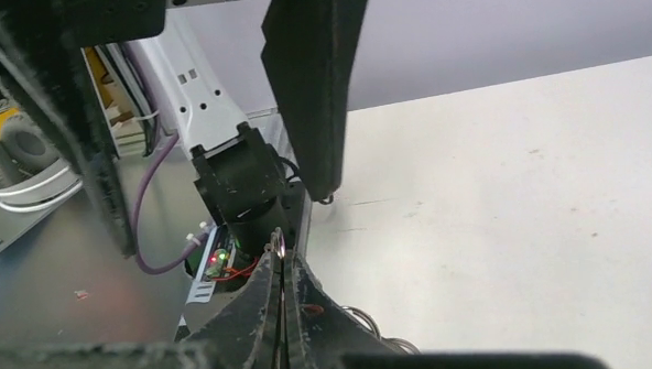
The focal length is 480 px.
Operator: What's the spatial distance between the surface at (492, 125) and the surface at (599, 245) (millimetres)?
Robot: 215
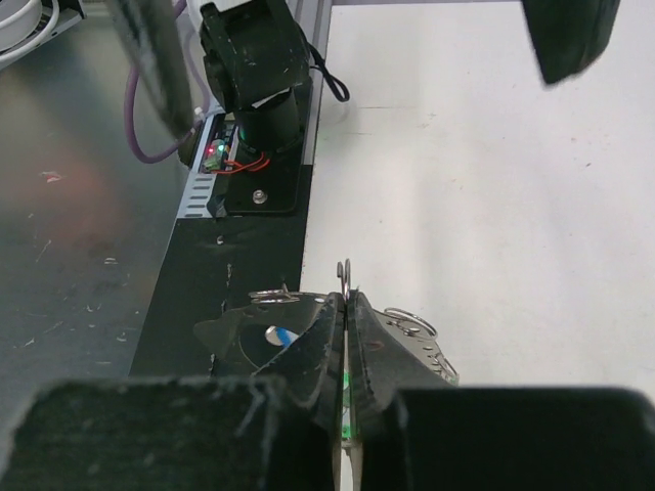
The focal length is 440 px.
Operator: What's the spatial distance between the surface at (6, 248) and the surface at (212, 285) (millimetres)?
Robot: 212
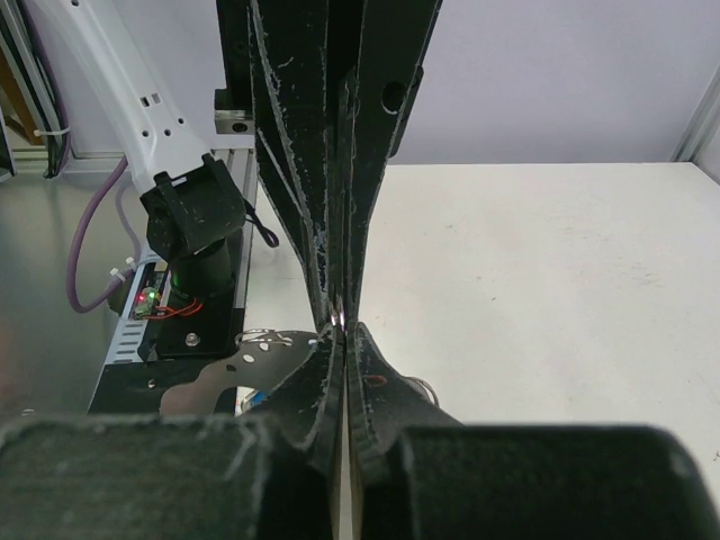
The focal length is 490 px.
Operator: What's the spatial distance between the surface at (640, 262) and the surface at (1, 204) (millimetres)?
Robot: 829
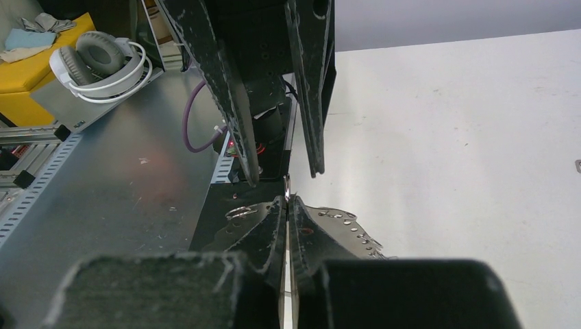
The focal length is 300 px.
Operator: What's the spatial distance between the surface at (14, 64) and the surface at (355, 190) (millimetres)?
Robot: 2544
